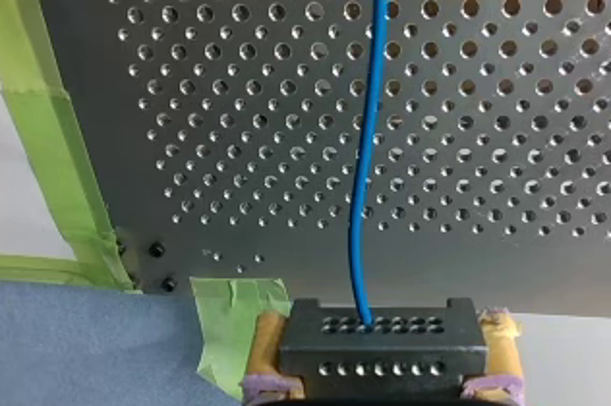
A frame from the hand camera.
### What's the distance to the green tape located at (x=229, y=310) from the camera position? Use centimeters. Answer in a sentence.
That's 43.0 cm.

